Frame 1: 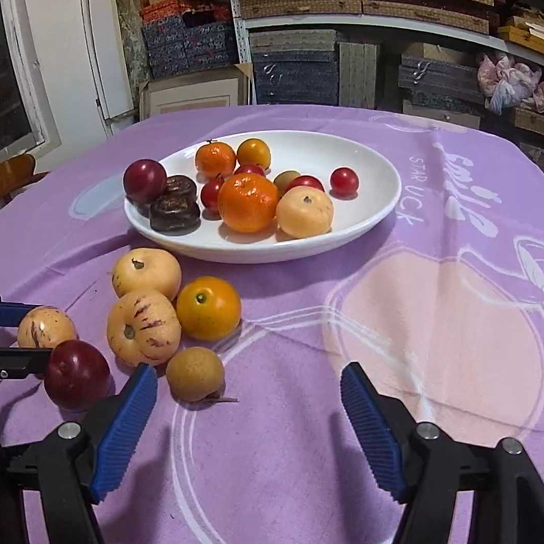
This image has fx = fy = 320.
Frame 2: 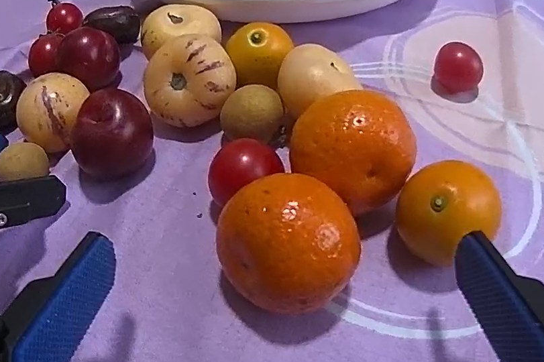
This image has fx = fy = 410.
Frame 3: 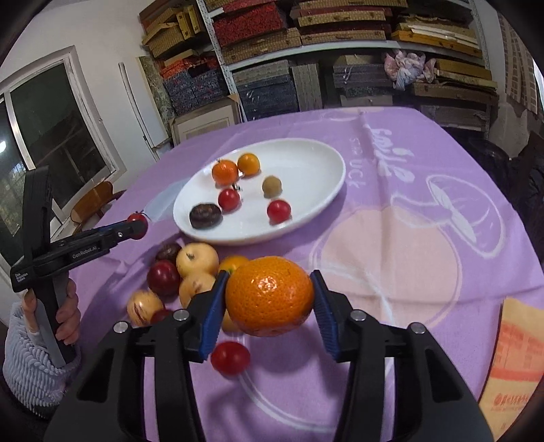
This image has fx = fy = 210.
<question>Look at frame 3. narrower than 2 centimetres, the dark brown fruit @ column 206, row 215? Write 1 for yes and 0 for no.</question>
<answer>0</answer>
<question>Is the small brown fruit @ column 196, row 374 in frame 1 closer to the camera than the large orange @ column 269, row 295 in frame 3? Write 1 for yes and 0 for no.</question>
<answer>0</answer>
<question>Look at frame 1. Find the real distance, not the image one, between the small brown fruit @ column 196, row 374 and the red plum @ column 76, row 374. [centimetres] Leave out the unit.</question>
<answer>6.3</answer>
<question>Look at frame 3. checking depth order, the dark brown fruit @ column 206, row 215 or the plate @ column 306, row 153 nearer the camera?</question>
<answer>dark brown fruit</answer>
